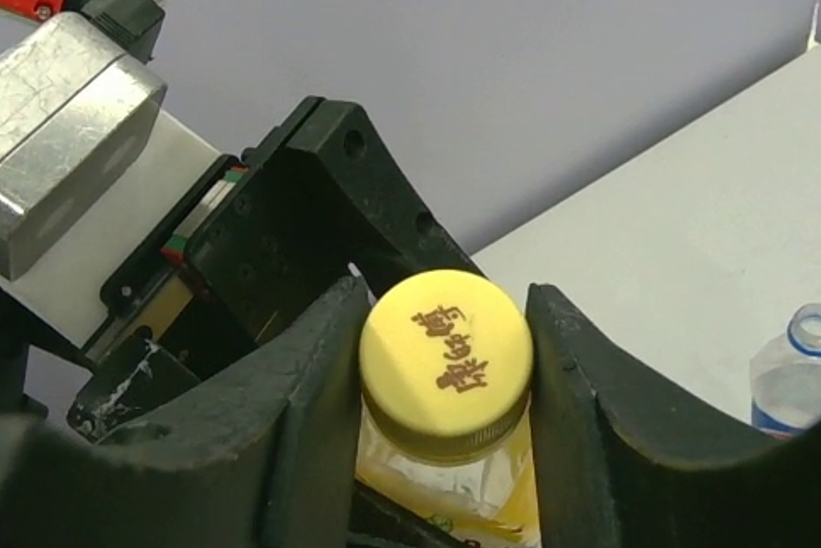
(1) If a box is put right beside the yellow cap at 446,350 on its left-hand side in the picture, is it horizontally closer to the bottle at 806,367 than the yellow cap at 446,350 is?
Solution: no
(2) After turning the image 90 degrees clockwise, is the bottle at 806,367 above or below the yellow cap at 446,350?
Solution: below
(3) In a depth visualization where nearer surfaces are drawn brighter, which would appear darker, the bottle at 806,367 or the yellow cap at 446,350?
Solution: the bottle
